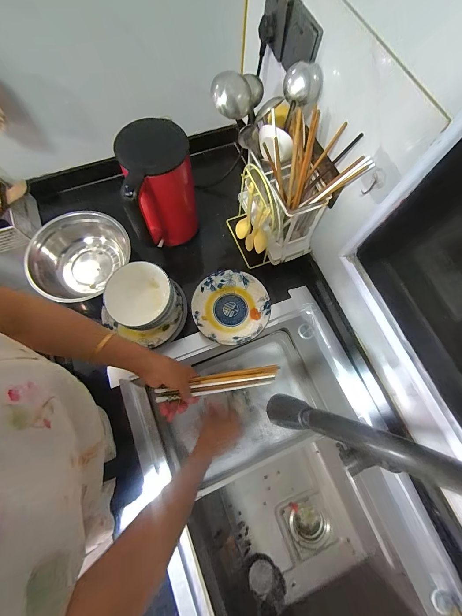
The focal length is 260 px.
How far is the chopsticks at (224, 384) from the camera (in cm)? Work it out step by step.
Endpoints: (154, 394), (277, 373)
Physical size ≈ 25.4 cm
Size in the image = √((277 − 154)² + (394 − 373)²) = 125 px
Distance = focal length × physical size / size in the image = 260 × 25.4 / 125 = 52.8 cm
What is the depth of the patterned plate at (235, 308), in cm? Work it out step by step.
Endpoints: (191, 308), (271, 308)
Physical size ≈ 18.9 cm
Size in the image = 271 − 191 = 80 px
Distance = focal length × physical size / size in the image = 260 × 18.9 / 80 = 61.4 cm
